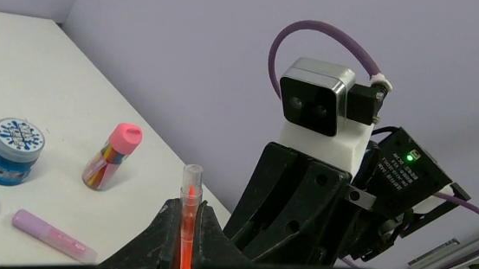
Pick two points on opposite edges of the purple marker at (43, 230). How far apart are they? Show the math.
Physical span ~ 11.9 cm
Edge pixels: (15, 215), (95, 260)
Span in pixels = sqrt((95 - 15)**2 + (260 - 215)**2) = 92 px
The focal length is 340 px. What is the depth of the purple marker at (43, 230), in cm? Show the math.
Depth = focal length * physical span / span in pixels = 340 * 11.9 / 92 = 44.0 cm
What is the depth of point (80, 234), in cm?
48.8
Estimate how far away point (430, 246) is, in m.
0.69
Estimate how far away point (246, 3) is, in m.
0.69
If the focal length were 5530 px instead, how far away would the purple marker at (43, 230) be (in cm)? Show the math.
Depth = focal length * physical span / span in pixels = 5530 * 11.9 / 92 = 715.3 cm
